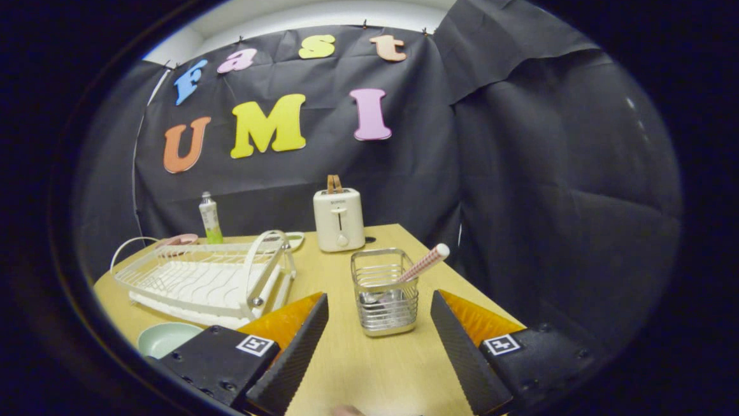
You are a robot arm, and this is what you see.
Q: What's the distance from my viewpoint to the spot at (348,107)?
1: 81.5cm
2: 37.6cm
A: 1
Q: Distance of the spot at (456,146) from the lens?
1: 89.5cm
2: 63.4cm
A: 1
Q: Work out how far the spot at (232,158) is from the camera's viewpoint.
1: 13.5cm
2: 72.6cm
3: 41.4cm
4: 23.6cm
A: 2
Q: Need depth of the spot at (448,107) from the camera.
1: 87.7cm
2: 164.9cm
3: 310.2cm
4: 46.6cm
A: 1
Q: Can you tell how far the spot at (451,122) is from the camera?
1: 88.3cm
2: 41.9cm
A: 1
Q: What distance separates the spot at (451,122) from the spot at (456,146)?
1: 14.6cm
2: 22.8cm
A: 1
